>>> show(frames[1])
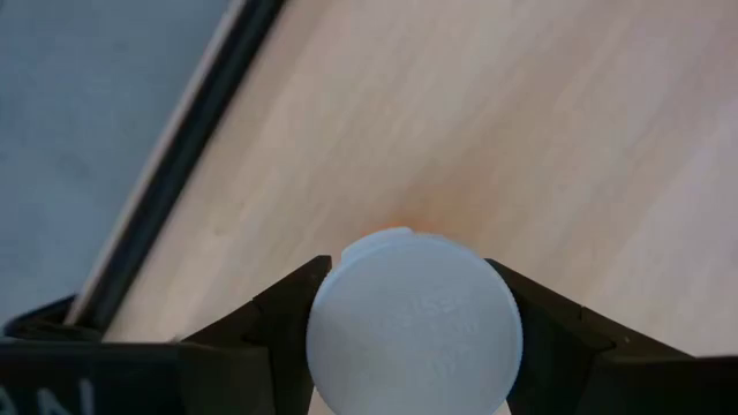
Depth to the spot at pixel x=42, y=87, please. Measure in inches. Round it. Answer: approximately 41 in
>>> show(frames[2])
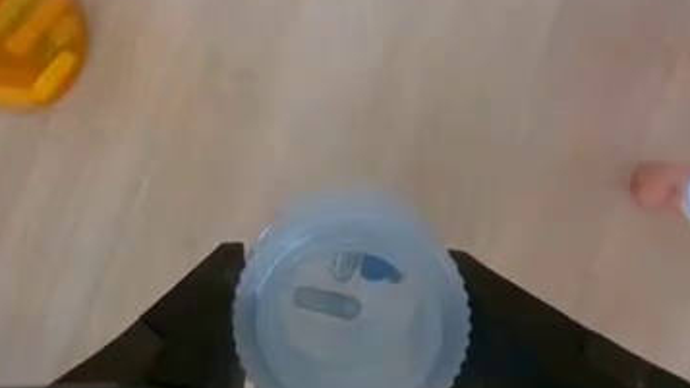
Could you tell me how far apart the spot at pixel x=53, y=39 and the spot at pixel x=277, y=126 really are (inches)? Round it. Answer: approximately 2 in
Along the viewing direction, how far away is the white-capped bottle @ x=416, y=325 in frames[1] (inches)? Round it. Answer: approximately 3 in
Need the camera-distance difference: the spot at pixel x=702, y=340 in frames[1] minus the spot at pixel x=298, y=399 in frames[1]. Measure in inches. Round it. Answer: approximately 3 in
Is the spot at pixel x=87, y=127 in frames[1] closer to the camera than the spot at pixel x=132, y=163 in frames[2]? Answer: no
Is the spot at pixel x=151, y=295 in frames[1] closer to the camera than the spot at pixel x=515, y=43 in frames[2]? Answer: no
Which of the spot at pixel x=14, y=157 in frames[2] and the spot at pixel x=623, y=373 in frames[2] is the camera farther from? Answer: the spot at pixel x=14, y=157 in frames[2]
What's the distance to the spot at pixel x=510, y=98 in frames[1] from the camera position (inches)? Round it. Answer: approximately 6 in
